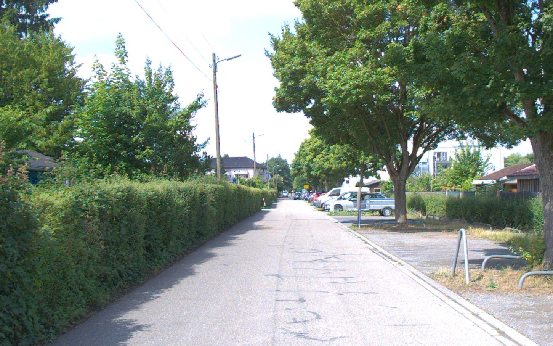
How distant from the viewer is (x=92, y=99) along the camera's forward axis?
2250cm

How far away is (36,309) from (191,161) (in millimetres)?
17021

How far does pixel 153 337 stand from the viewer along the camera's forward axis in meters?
6.39

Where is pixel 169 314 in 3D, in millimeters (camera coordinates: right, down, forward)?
(-1319, 1661, 7581)

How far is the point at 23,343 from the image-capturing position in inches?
232

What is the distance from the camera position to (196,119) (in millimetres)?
22206

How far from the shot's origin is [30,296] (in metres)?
6.08

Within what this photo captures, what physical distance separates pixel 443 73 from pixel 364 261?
4.41m

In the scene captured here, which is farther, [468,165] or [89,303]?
[468,165]

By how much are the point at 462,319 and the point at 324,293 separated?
7.83 ft

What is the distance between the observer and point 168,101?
23.1 meters

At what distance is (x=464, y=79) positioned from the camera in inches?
374

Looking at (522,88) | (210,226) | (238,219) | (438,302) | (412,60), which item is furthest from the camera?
(238,219)

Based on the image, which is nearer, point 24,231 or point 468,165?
point 24,231

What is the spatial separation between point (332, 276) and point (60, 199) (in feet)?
17.1

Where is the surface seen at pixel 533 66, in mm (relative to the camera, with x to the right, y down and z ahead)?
(4002, -1575, 9484)

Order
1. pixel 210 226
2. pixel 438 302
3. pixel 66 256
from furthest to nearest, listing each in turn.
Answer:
pixel 210 226
pixel 438 302
pixel 66 256

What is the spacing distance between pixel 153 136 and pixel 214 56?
27.3ft

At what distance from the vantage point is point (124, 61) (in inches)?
877

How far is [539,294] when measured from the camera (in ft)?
29.9

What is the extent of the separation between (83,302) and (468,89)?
21.1ft

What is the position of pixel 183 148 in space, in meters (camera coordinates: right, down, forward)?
(-3.32, -0.83, 22.10)

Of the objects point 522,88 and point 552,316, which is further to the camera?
point 522,88
